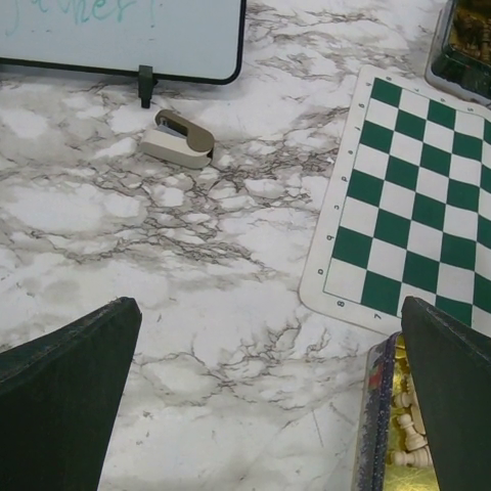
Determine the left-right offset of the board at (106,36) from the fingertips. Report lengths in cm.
16 cm to the left
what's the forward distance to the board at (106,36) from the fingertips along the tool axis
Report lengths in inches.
13 in
